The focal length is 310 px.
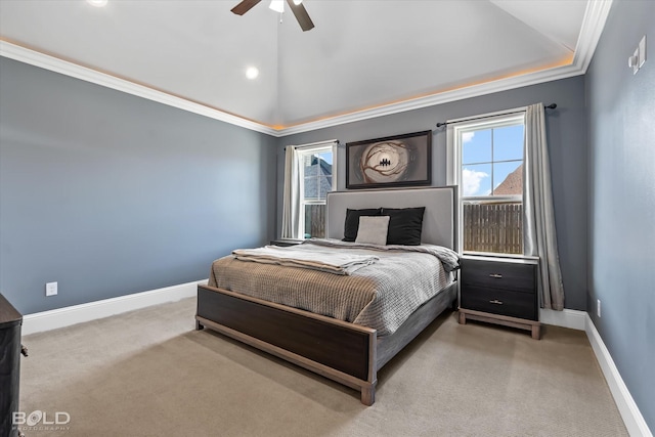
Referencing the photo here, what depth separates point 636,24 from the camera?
1.59 m

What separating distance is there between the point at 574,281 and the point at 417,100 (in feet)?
8.60

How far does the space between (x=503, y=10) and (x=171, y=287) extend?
183 inches

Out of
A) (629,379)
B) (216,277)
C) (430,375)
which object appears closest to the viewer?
(629,379)

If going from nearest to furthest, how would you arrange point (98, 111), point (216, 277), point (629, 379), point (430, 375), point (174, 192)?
point (629, 379) < point (430, 375) < point (216, 277) < point (98, 111) < point (174, 192)

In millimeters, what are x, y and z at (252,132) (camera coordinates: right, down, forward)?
(-1217, -1391, 4977)

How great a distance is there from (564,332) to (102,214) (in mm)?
4728

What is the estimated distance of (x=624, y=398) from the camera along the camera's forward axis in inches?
64.6

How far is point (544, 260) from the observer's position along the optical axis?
298 centimetres

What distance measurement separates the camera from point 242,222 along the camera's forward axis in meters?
4.82

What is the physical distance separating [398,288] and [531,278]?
1.48 metres

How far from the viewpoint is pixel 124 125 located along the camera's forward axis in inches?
136

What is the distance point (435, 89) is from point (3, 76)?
4.27 meters

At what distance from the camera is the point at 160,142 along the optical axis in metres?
3.78

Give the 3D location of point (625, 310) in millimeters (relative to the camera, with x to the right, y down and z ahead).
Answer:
(1671, 516, 1723)

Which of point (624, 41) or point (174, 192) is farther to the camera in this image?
point (174, 192)

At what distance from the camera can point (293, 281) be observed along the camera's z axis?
2.19 m

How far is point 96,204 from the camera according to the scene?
10.6 ft

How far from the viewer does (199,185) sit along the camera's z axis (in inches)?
165

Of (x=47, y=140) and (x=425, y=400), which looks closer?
(x=425, y=400)

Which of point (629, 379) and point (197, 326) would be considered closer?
point (629, 379)

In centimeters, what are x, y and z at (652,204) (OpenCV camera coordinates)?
(145, -6, 138)

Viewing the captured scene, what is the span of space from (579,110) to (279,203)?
416 cm
